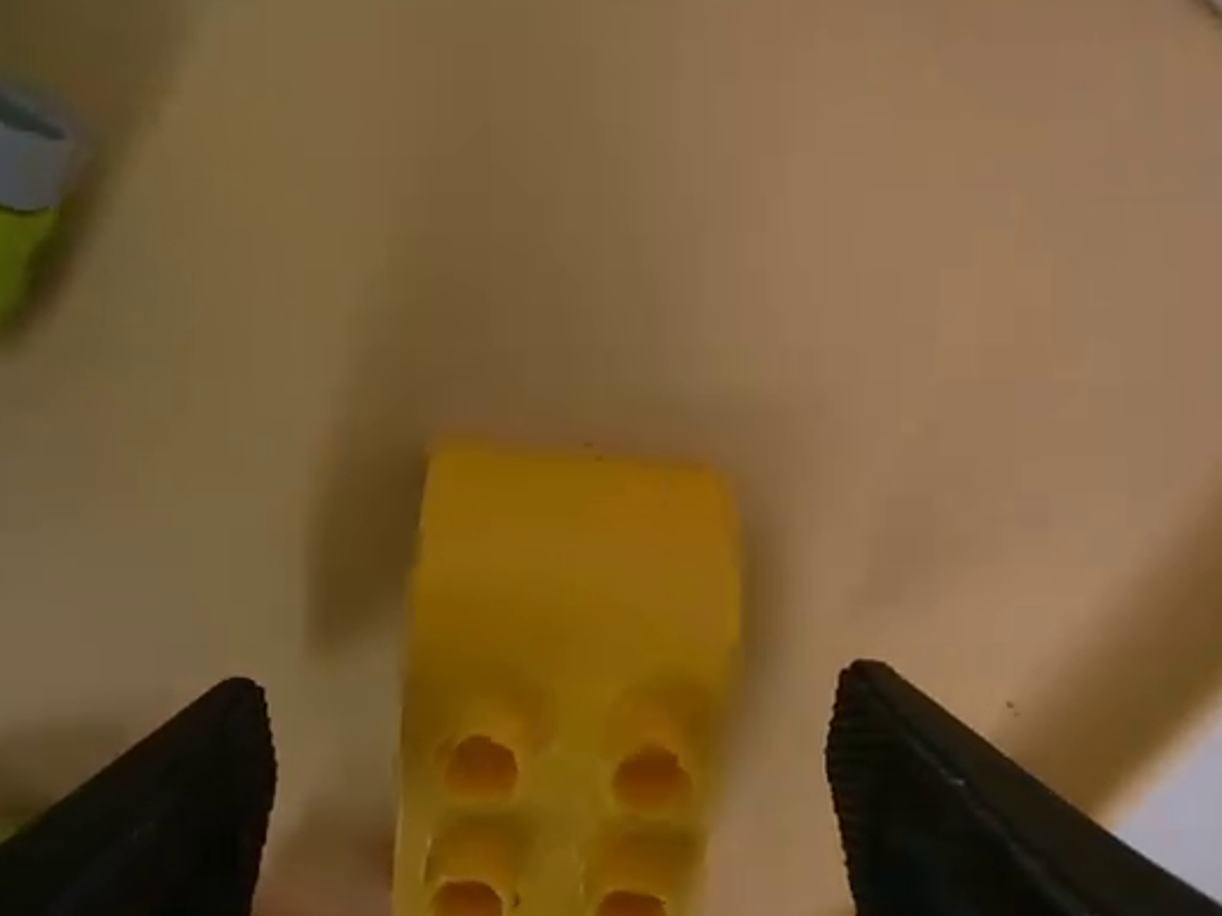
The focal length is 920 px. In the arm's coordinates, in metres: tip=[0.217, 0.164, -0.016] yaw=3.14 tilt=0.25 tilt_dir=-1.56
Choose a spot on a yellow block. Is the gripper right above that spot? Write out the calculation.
Yellow block: pixel (580, 580)
Spot straight below the gripper: (552, 720)
Offset right in the picture ~ 0.003 m
Offset up in the picture ~ 0.018 m
Picture right, in the arm's axes = (cos(yaw), sin(yaw)) = (cos(3.14), sin(3.14)) = (-1.000, 0.002)
Picture up, in the arm's axes = (-sin(yaw), cos(yaw)) = (-0.002, -1.000)
Move = offset right * picture right + offset up * picture up = 0.003 * (-1.000, 0.002) + 0.018 * (-0.002, -1.000) = (-0.003, -0.018) m
Goal = tip + move = (0.217, 0.164) + (-0.003, -0.018) = (0.214, 0.146) m
Length of the move = sqrt((-0.003)**2 + (-0.018)**2) = 0.018 m
Lined up (within 0.02 m)? 0.018 < 0.02, so yes
